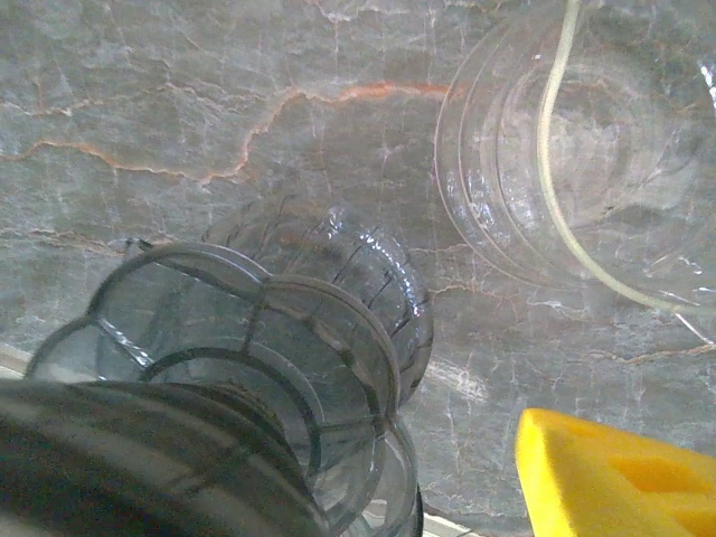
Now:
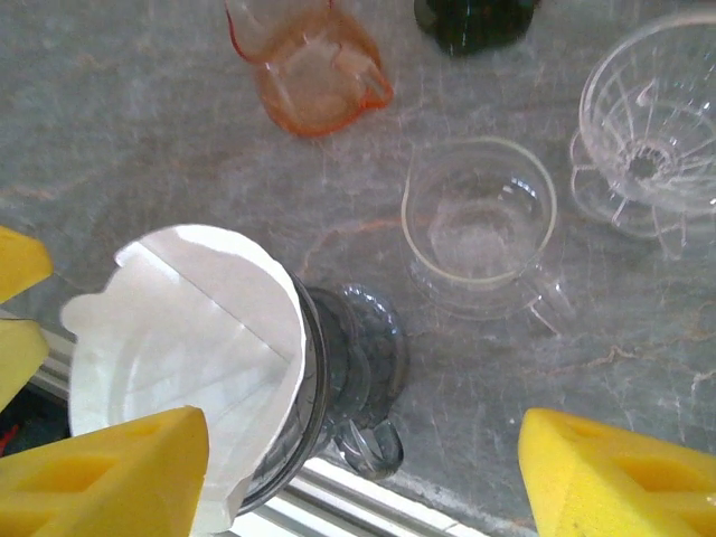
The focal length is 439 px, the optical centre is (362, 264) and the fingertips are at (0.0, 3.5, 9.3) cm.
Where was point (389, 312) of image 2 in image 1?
[404, 266]
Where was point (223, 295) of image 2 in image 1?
out of view
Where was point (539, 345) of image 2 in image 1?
[628, 319]
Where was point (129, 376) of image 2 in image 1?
out of view
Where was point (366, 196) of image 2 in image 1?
[364, 28]
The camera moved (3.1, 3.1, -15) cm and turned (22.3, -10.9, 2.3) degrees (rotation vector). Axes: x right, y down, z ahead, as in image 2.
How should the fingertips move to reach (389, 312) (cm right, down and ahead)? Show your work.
In image 1: (404, 266)
Lens distortion: small
With the camera's turn undone = (404, 266) rotated by (-22.3, 10.9, -2.3) degrees = (503, 447)
Shift in y = 447 - 312 = 135 px
Pixels from centre = 447 - 264 = 183 px
Depth = (focal length * move down - pixels from centre * move ahead) / shift = (439 * 3.1 - 183 * (-15)) / 135 = (1360.9 - (-2745)) / 135 = 4105.9 / 135 = 30.4 cm
Right of the camera = (x - centre x) * depth / focal length = (389 - 362) * 30.4 / 439 = 1.9 cm
Down from the camera = (y - centre y) * depth / focal length = (312 - 264) * 30.4 / 439 = 3.3 cm
Offset = (right, down, depth) - fingertips = (1.9, 3.3, 30.4) - (0.0, 3.5, 9.3) = (1.9, -0.2, 21.1) cm
Would closing now pinch that exact spot? no
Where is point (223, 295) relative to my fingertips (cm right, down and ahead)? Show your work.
In image 1: out of view, so can't triangulate
Depth ~ 18.5 cm
Right of the camera = (x - centre x) * depth / focal length = (223 - 362) * 18.5 / 439 = -5.9 cm
Down from the camera = (y - centre y) * depth / focal length = (295 - 264) * 18.5 / 439 = 1.3 cm
Offset = (right, down, depth) - fingertips = (-5.9, 1.3, 18.5) - (0.0, 3.5, 9.3) = (-5.9, -2.2, 9.2) cm
Would closing now pinch that exact spot? no
